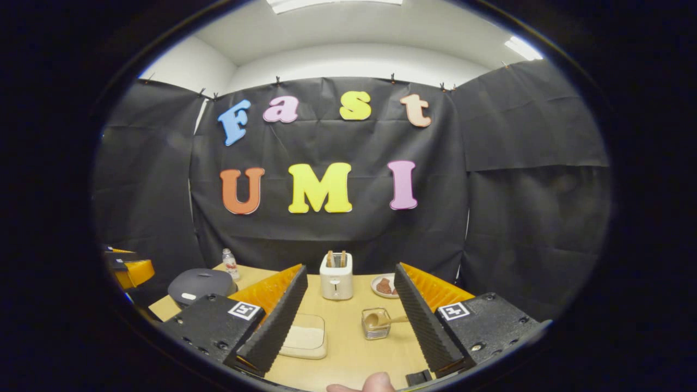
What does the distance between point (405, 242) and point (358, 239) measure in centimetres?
28.4

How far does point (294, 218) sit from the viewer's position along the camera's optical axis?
0.954 m

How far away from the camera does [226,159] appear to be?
0.863 metres

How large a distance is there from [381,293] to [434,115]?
1282mm

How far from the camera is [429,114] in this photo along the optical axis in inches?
40.21

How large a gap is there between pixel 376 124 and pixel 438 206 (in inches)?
27.16

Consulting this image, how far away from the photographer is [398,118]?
1.011m

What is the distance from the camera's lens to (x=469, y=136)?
914mm

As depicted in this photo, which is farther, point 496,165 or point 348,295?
point 496,165

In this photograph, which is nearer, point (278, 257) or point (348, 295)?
point (348, 295)

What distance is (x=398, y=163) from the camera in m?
0.981

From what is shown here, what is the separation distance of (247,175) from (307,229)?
1.701 ft

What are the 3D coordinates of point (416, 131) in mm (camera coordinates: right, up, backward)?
(438, 505, -1008)

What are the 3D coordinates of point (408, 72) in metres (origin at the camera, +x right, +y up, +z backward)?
(0.509, 1.262, -1.067)

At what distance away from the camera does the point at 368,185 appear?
3.219 feet

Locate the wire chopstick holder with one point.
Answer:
[375, 324]

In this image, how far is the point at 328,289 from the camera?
1.952ft

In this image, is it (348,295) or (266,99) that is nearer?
(348,295)
